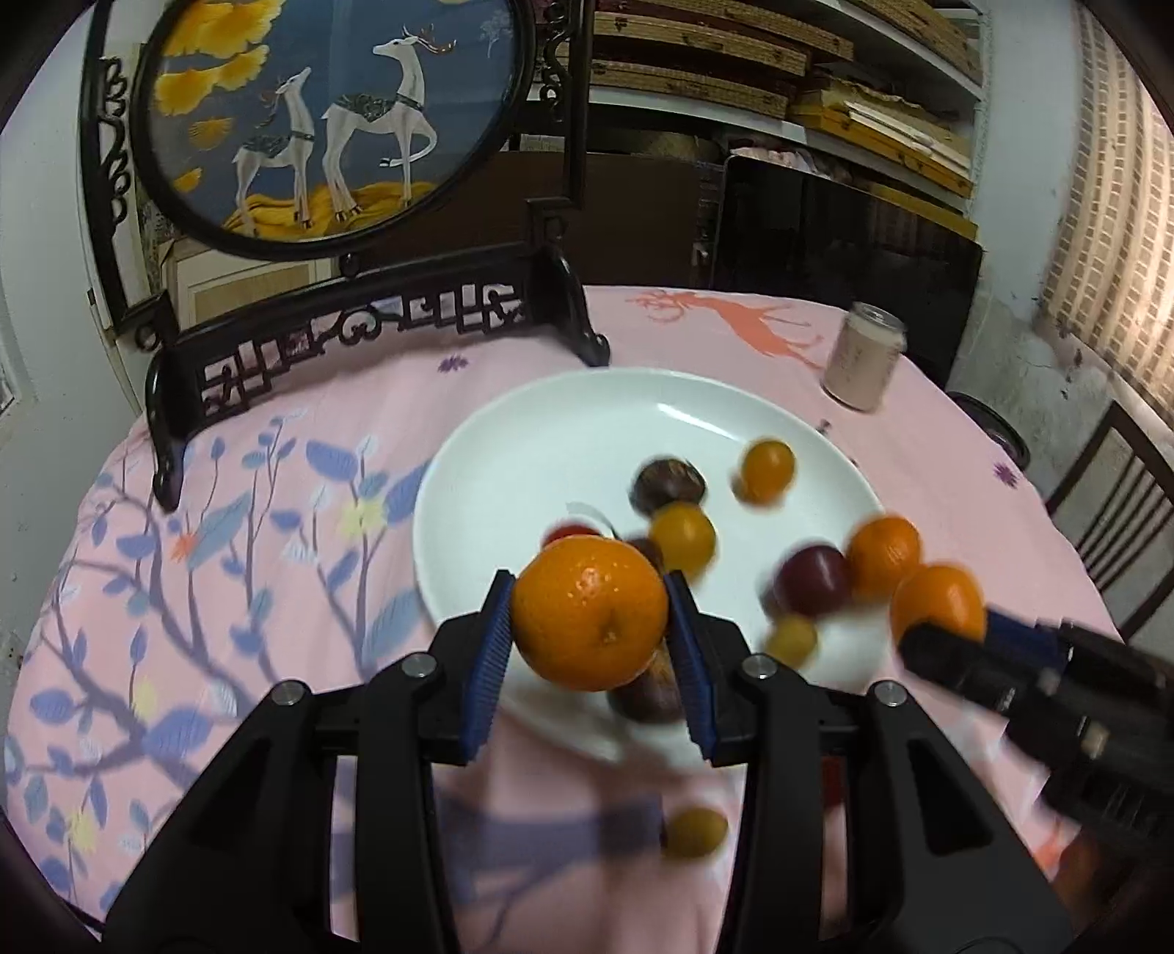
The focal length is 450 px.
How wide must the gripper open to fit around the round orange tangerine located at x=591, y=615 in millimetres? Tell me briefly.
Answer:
Something like 38 millimeters.
